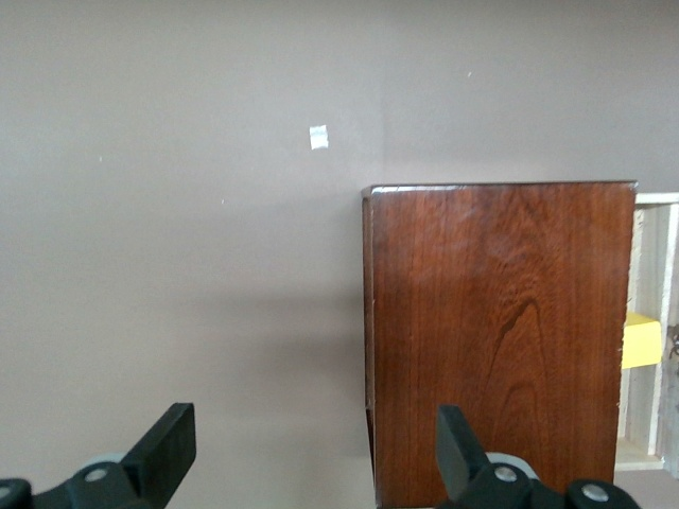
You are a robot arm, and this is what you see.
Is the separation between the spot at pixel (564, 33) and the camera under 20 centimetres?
no
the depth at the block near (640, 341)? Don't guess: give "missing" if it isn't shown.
about 45.8 centimetres
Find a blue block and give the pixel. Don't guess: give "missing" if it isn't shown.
missing
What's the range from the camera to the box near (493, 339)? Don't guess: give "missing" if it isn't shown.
about 41.1 centimetres
